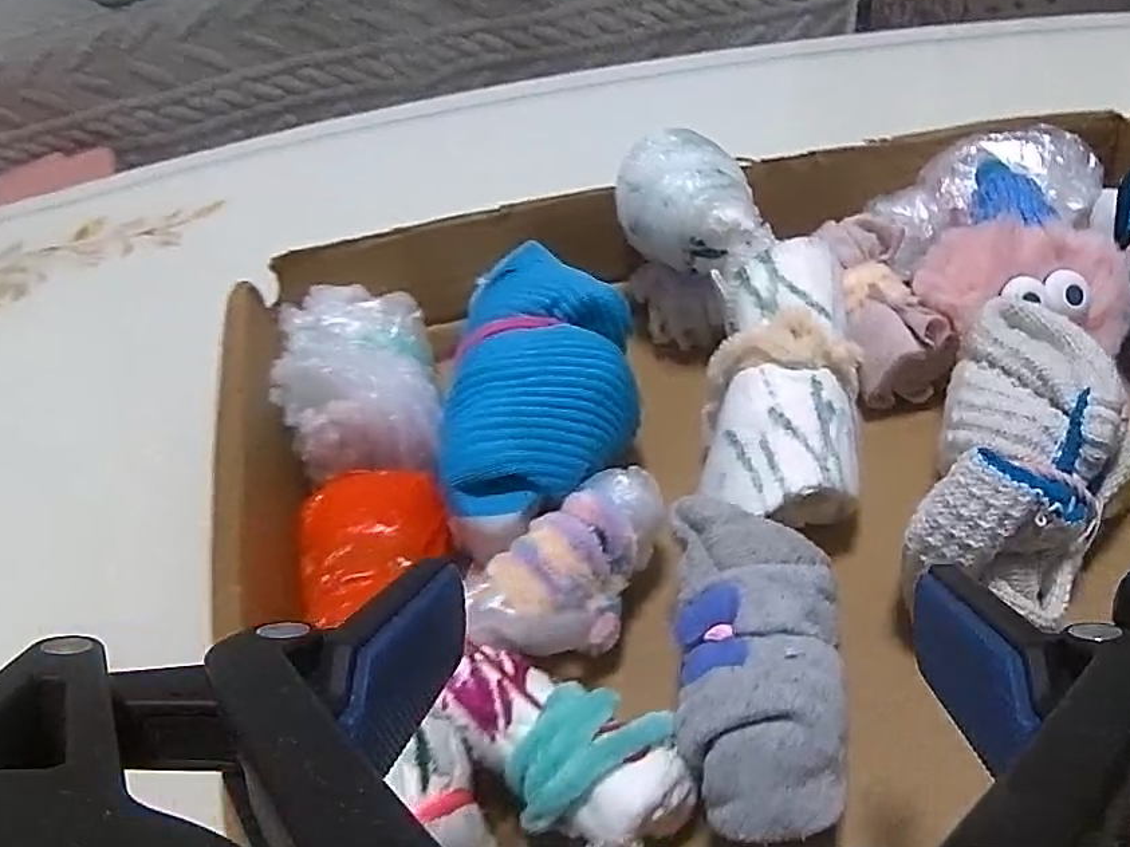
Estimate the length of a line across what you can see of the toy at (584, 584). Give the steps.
True size: about 3.1 cm
Opposite edges: (532, 523), (620, 627)
Size in the image = sqrt((620 - 532)^2 + (627 - 523)^2) = 136 px
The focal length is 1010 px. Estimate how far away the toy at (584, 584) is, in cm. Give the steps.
Depth = focal length * true size / size in the image = 1010 * 3.1 / 136 = 23.0 cm
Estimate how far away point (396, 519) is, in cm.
22.9
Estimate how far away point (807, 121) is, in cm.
44.5
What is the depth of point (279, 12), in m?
0.990
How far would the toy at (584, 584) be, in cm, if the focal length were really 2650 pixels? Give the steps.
Depth = focal length * true size / size in the image = 2650 * 3.1 / 136 = 60.4 cm
